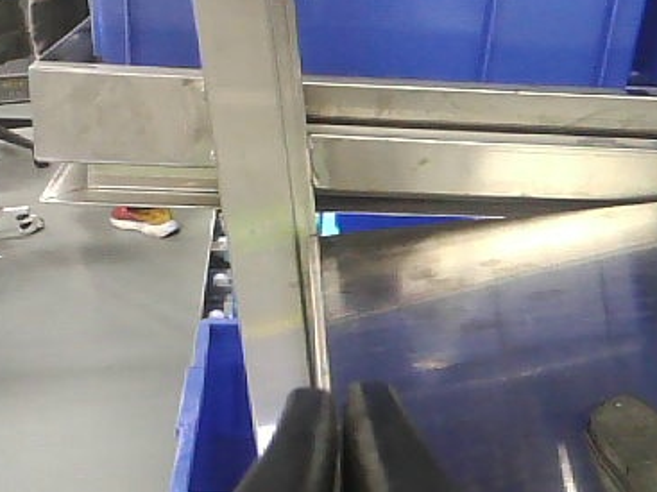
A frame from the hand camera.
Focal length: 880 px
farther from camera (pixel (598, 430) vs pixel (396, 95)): pixel (396, 95)
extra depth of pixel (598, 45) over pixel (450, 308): 217 mm
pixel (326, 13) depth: 695 mm
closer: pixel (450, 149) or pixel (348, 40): pixel (450, 149)
